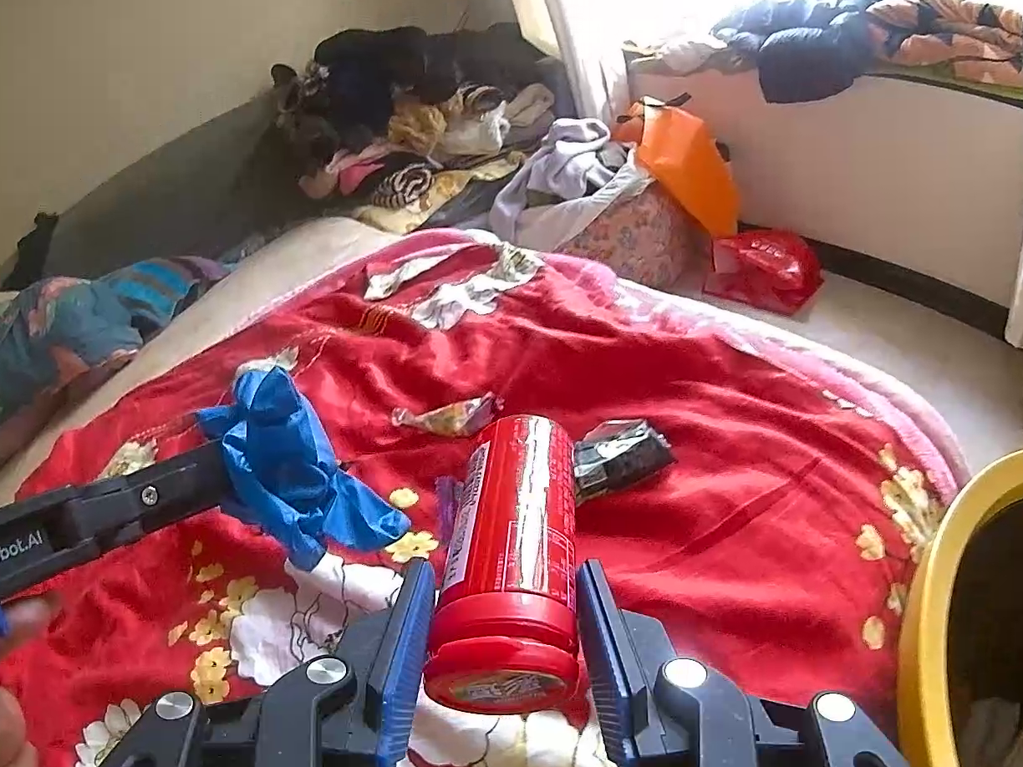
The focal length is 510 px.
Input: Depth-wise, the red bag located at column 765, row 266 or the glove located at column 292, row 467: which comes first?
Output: glove
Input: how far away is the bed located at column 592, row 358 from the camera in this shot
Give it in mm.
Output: 345
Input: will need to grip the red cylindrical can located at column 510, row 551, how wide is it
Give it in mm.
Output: 32
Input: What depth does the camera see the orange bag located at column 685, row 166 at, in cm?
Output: 122
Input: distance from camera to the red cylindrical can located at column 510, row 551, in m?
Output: 0.12
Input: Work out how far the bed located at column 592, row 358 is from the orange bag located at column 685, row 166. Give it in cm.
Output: 123
